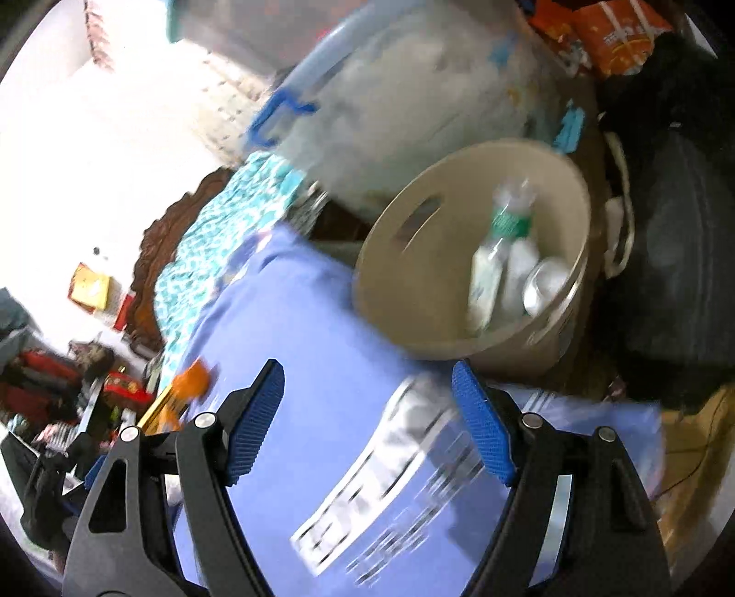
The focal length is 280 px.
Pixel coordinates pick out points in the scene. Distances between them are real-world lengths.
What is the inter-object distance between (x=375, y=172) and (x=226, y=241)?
1078mm

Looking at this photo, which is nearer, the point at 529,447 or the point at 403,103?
the point at 529,447

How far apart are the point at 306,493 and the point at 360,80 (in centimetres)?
36.0

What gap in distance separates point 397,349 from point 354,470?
3.22 inches

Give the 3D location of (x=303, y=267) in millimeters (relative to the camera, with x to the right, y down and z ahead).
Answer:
(-77, -33, 336)

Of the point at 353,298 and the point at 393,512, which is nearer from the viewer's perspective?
the point at 393,512

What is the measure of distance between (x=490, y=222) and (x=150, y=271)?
2.53 meters

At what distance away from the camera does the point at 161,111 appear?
163.6 cm

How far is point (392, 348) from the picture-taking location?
18.1cm

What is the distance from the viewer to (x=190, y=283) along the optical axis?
157.1 centimetres

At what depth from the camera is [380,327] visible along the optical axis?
0.774ft

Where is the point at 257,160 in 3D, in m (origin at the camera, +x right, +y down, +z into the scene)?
(-0.605, -0.737, 1.355)

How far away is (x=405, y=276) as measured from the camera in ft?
1.02

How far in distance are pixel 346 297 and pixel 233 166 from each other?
2511 mm

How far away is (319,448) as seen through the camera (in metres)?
0.17

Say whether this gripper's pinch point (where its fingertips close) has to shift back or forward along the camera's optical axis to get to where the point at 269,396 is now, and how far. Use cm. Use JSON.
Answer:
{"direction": "back", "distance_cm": 3.5}

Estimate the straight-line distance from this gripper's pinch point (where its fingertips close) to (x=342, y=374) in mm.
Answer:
63

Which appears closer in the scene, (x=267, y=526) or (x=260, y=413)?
(x=260, y=413)

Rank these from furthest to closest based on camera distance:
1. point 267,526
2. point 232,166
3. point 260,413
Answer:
1. point 232,166
2. point 267,526
3. point 260,413

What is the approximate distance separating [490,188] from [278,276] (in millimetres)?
284

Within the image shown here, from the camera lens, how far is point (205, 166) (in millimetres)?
2050

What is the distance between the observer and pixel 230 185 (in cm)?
190.5

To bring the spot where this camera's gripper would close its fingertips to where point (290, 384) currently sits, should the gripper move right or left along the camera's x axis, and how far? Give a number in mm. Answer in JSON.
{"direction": "left", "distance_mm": 67}

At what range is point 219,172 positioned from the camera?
2.12 meters

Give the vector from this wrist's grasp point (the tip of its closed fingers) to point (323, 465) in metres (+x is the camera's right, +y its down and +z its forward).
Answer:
(-0.030, 0.075, 0.030)

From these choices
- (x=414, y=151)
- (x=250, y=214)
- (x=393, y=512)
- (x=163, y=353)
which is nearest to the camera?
(x=393, y=512)

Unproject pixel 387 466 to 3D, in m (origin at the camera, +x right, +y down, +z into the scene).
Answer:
(0.011, 0.092, 0.131)
